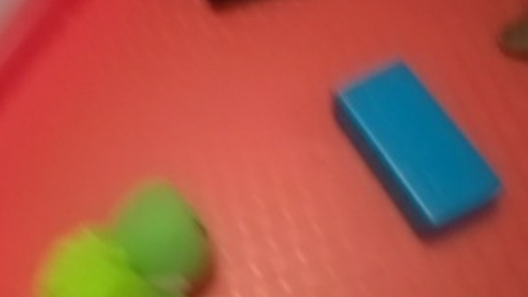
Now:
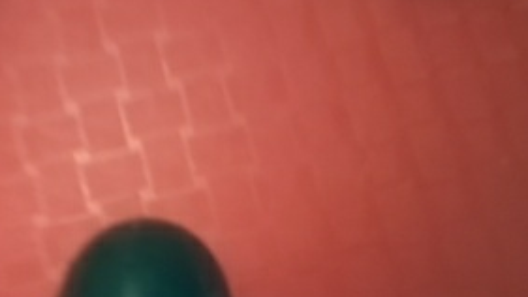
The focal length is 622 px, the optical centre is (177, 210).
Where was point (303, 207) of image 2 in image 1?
out of view
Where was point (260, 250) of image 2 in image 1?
out of view
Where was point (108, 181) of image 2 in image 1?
out of view
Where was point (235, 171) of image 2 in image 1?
out of view
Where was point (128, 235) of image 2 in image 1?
out of view
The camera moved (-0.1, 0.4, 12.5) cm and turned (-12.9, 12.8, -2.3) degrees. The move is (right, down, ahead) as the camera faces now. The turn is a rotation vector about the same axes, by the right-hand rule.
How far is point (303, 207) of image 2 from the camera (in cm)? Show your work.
Match in image 1: out of view, so can't triangulate
Depth ≈ 9.8 cm
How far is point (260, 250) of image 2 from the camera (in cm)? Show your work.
Match in image 1: out of view, so can't triangulate
Depth ≈ 9.7 cm
